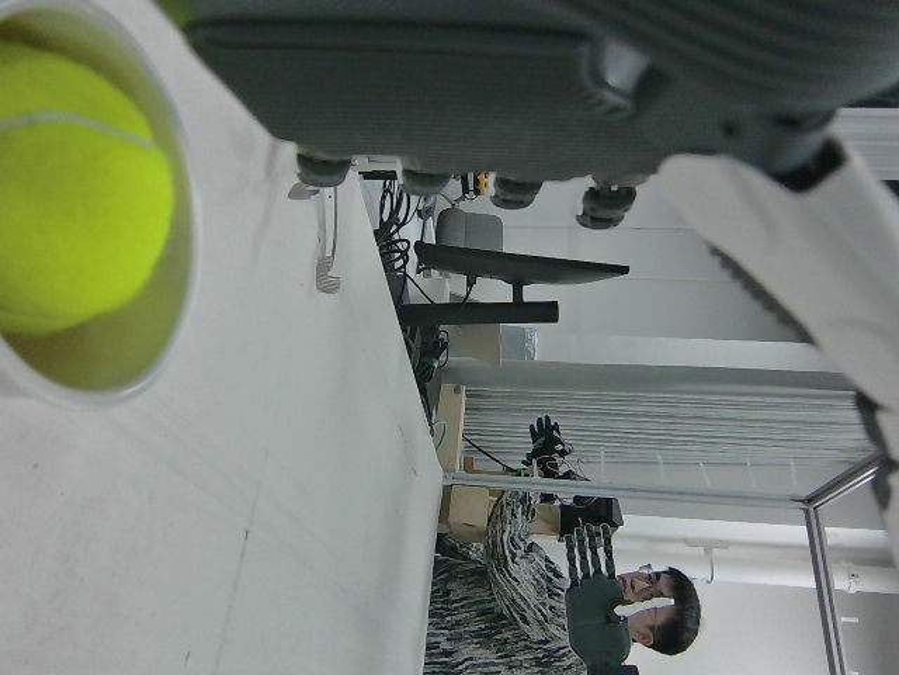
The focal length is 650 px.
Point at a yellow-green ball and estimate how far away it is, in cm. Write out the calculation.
Pixel: (86, 176)
Opposite edges: (87, 68), (87, 319)
Span in pixels = 319 - 68 = 251 px
True span: about 6.3 cm
Depth = focal length * true span / span in pixels = 650 * 6.3 / 251 = 16.3 cm
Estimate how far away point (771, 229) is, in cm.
10.3
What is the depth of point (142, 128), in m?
0.174
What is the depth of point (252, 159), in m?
0.445
